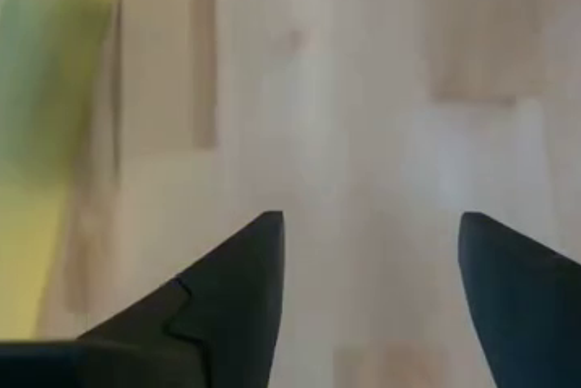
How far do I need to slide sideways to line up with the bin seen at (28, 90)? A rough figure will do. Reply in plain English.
Relative to the jaws, the side-to-side position of the bin seen at (28, 90) is 115mm left.
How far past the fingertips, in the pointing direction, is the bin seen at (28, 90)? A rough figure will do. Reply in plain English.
Moving straight along its axis, the tool tip reaches the level of the bin seen at (28, 90) after 82mm.
